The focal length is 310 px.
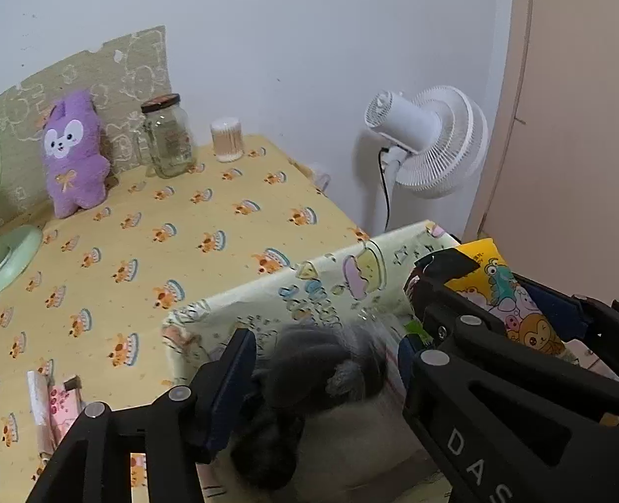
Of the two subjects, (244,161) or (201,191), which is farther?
(244,161)

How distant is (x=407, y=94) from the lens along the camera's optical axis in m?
0.75

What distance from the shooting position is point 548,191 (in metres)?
0.80

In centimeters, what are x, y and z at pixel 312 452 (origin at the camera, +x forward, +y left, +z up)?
(15.2, 0.0, -11.9)

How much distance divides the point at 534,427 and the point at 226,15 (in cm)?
67.9

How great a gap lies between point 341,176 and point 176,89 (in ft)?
1.64

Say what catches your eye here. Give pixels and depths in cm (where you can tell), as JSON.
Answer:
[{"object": "cotton-swab tub", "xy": [226, 139], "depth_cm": 50.9}, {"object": "pale yellow cartoon-print storage box", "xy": [301, 287], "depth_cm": 18.4}, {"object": "purple plush toy", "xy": [71, 153], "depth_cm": 38.8}, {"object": "glass jar", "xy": [165, 136]}, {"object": "white floor fan", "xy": [426, 143], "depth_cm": 62.2}, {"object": "yellow patterned cloth", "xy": [123, 257], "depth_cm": 34.4}]

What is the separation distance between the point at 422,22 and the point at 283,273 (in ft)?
2.74

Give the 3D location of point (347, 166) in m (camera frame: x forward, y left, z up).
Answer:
(0.821, -0.104, 0.238)

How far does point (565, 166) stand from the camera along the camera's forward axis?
70.0 cm

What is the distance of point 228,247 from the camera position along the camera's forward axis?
35.0 cm

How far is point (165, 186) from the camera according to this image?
47.6 centimetres

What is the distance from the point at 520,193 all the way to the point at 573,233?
264 millimetres

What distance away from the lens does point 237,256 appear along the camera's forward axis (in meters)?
0.34

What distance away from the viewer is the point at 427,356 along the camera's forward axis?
2.50 inches

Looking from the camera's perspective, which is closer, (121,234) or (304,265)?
(304,265)

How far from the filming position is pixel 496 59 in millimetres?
758

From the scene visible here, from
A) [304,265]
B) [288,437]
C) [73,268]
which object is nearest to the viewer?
[288,437]
